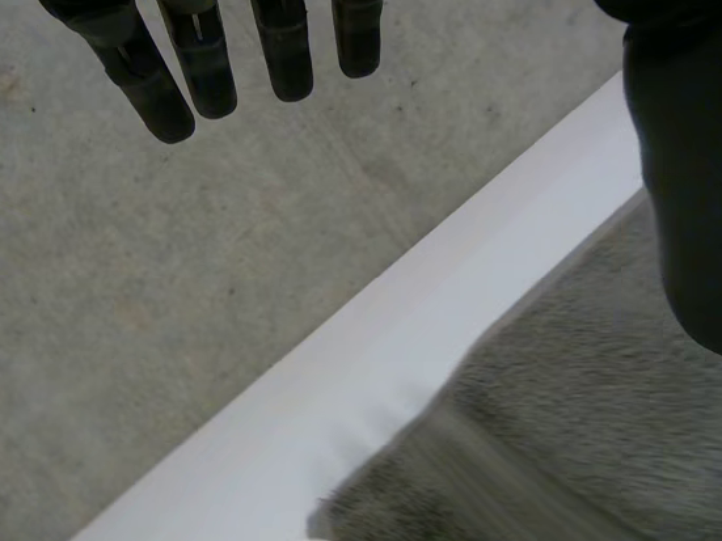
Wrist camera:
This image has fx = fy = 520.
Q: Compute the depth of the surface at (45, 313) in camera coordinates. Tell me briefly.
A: The surface at (45, 313) sits about 539 mm away.
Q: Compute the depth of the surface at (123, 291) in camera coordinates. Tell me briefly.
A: The surface at (123, 291) sits about 562 mm away.
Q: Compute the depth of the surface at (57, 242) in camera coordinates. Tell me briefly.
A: The surface at (57, 242) sits about 539 mm away.
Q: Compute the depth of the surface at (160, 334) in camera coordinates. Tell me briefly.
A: The surface at (160, 334) sits about 576 mm away.
